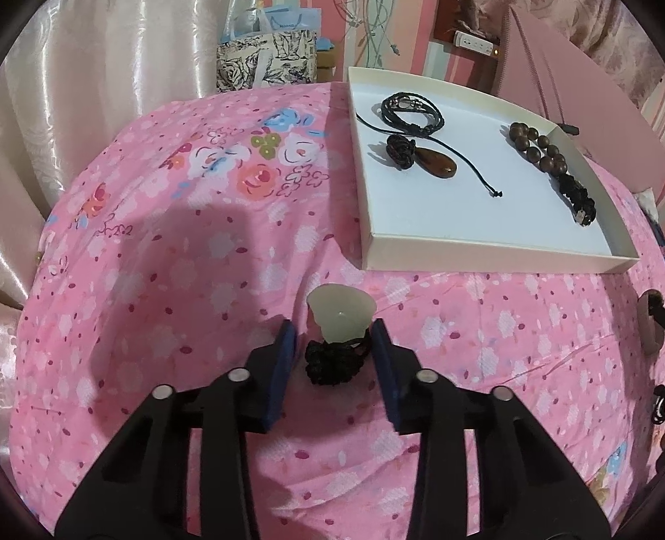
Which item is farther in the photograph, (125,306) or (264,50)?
(264,50)

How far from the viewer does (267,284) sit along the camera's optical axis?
0.131m

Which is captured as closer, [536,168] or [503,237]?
[503,237]

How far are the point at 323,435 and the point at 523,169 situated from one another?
0.966ft

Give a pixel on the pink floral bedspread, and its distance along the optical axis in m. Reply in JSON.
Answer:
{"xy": [164, 269], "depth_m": 0.116}

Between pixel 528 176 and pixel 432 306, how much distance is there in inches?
7.95

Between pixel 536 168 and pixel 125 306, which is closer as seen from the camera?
pixel 125 306

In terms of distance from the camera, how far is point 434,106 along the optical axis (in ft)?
0.726

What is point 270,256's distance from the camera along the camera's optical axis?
139 millimetres

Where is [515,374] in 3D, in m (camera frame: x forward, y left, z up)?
(0.115, -0.107, -0.061)

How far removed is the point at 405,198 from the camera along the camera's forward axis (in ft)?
0.557

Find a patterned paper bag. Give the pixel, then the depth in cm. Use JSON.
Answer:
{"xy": [269, 59], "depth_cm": 37.0}

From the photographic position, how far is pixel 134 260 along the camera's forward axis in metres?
0.111

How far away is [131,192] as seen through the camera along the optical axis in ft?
0.502

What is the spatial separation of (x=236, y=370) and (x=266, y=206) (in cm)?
10.6

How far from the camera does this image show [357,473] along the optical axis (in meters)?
0.091

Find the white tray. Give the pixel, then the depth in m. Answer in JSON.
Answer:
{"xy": [492, 252], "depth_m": 0.123}

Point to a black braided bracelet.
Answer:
(412, 107)

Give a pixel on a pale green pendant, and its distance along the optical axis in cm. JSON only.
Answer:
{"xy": [341, 311], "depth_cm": 12.4}

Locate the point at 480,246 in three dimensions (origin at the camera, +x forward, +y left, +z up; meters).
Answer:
(0.117, -0.075, 0.012)

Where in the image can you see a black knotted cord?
(332, 366)

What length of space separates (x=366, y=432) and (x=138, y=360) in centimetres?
11.8

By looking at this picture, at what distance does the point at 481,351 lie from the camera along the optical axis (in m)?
0.122
